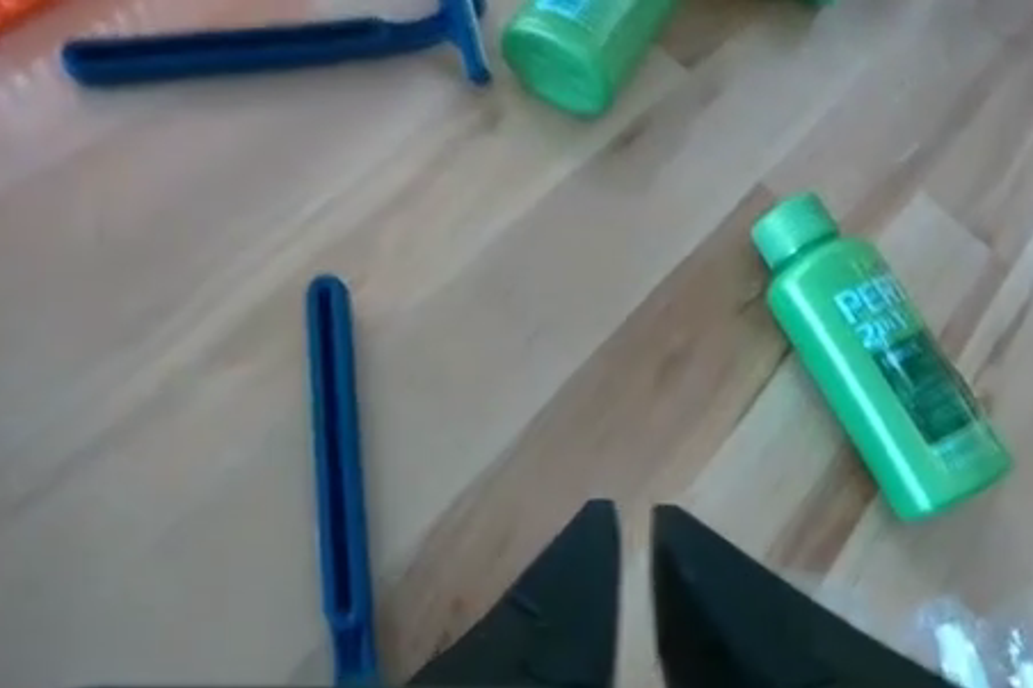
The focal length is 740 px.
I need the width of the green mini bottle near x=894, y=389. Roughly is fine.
Around 4cm across.
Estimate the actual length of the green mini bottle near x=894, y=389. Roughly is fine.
It comes to about 10cm.
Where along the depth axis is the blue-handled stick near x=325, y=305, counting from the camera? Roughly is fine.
19cm or so.
